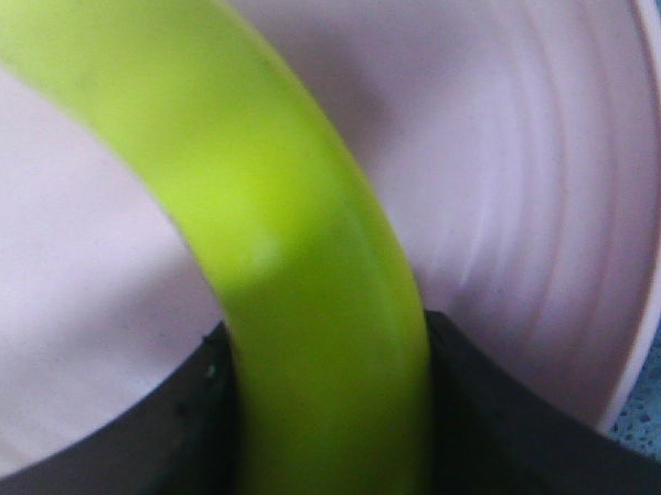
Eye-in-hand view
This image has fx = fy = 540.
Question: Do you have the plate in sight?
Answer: yes

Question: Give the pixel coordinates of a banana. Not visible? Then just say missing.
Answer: (287, 236)

